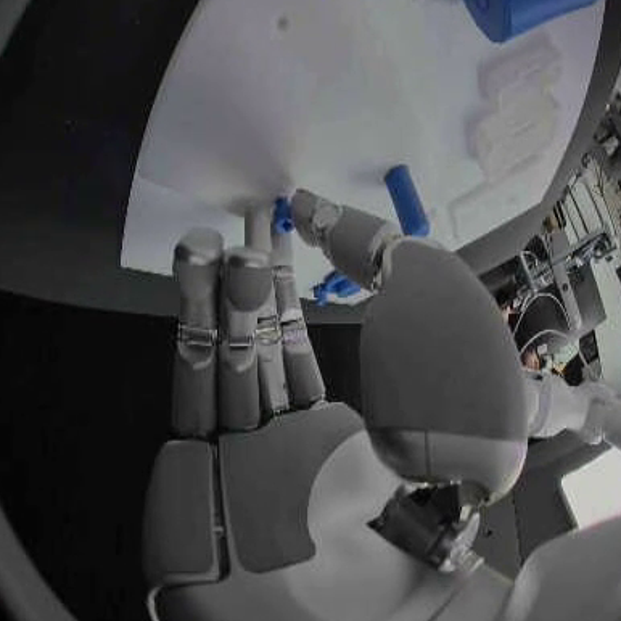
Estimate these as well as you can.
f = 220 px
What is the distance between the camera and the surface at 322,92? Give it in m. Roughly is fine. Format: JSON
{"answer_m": 0.08}
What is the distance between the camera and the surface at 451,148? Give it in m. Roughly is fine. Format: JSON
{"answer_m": 0.11}
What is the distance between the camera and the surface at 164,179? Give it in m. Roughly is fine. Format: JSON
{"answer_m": 0.09}
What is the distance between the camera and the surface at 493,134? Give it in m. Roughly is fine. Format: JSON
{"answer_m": 0.10}
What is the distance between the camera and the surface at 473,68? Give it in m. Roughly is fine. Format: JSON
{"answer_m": 0.06}
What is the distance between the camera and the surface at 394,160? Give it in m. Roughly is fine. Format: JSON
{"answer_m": 0.12}
